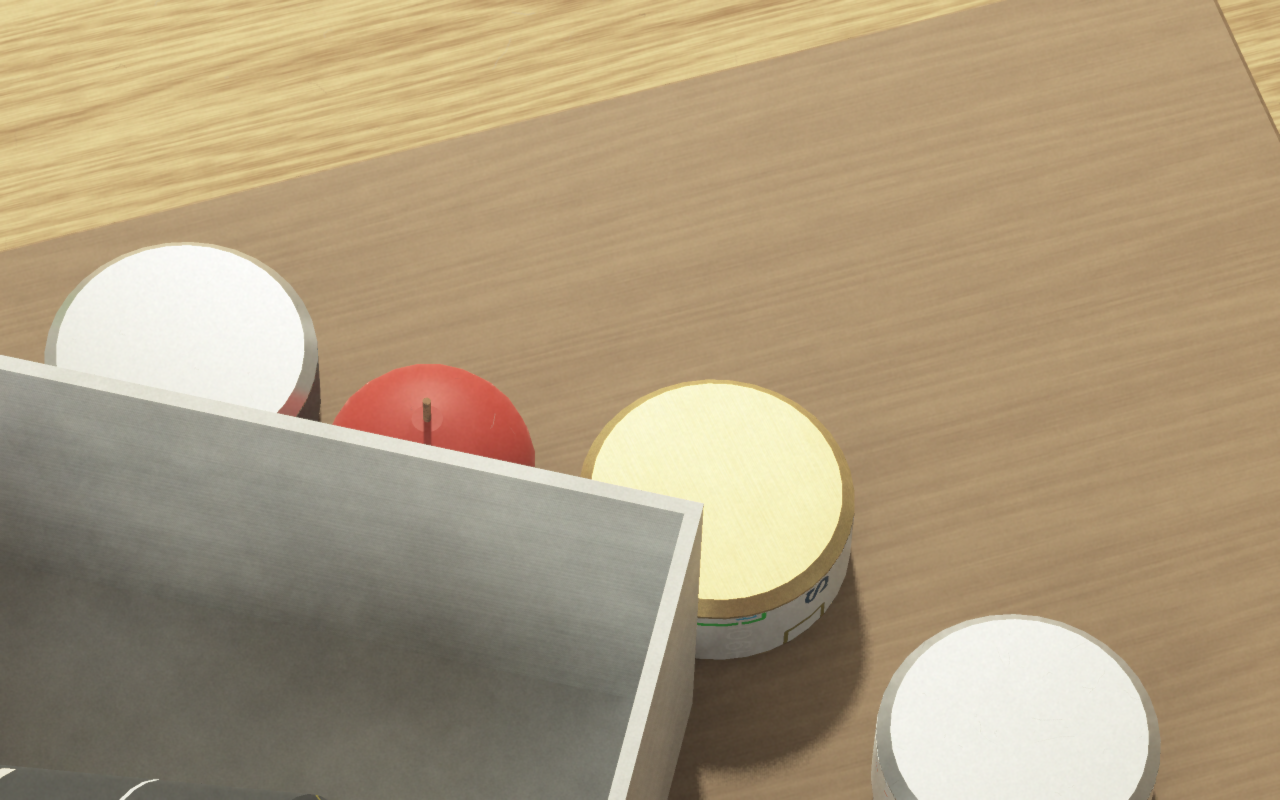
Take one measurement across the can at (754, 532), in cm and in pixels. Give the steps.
Actual size ≈ 8.7 cm
Edge pixels: (663, 388), (812, 623)
Apparent size = √((812 - 663)² + (623 - 388)²) = 278 px
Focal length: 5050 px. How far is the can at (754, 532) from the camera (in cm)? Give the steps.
Distance = focal length · actual size / apparent size = 5050 · 8.7 / 278 = 158.0 cm
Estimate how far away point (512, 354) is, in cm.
161.1
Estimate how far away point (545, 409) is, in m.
1.601
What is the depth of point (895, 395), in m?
1.606
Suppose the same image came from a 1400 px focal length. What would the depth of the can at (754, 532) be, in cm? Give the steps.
Distance = focal length · actual size / apparent size = 1400 · 8.7 / 278 = 43.8 cm
